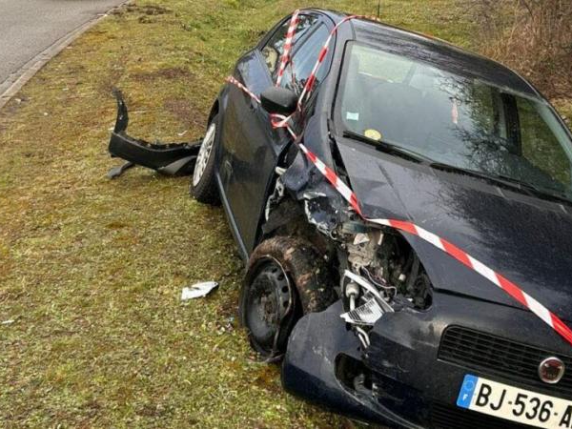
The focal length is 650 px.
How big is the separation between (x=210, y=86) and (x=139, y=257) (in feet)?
17.0

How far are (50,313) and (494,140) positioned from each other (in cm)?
286

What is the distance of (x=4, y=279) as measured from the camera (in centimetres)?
433

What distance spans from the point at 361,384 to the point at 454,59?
8.40 feet

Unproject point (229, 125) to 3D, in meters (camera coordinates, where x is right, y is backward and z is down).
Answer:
(-0.43, -4.89, -0.67)

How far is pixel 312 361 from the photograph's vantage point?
2776 millimetres

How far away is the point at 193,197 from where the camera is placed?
5635 mm

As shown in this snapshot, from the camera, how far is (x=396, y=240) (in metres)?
2.93

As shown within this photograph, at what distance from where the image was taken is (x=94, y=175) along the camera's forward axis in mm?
6088

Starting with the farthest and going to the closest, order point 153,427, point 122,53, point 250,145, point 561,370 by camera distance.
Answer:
point 122,53
point 250,145
point 153,427
point 561,370

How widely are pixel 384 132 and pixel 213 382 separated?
1637 millimetres

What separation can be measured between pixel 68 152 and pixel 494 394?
5.29 metres

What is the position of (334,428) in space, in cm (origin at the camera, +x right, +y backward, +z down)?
(23, -306, 101)

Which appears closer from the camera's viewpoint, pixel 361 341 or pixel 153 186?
pixel 361 341

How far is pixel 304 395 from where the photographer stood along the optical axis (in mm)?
2792

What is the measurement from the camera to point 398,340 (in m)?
2.56

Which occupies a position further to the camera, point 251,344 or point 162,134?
point 162,134

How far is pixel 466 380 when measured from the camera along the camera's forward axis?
2.49m

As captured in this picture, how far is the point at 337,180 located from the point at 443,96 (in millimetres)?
1212

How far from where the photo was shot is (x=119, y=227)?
5117 mm

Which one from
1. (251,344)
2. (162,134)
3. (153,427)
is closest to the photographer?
(153,427)

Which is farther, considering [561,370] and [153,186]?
[153,186]

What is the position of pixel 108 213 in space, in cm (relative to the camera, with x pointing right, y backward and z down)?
(-146, -536, -1)
